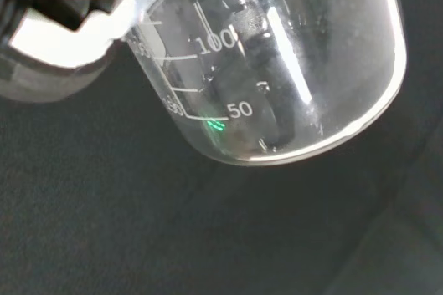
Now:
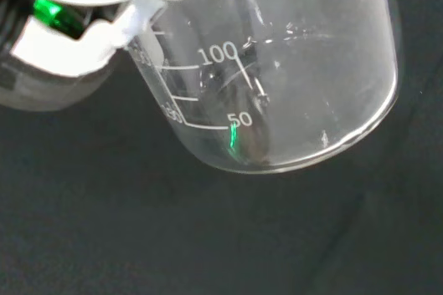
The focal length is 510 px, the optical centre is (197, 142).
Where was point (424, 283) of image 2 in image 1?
[326, 158]
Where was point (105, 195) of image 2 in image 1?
hidden
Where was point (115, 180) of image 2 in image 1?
hidden
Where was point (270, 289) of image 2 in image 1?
[197, 166]
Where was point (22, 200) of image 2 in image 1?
out of view
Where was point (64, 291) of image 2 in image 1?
out of view
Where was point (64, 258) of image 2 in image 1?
out of view
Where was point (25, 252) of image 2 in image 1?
out of view
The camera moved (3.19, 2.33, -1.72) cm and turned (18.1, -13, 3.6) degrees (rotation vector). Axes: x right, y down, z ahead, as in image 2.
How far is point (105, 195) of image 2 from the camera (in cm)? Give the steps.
In image 1: hidden, so can't triangulate
Depth ≈ 27.6 cm
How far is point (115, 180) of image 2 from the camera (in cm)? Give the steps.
In image 1: hidden, so can't triangulate
Depth ≈ 27.7 cm
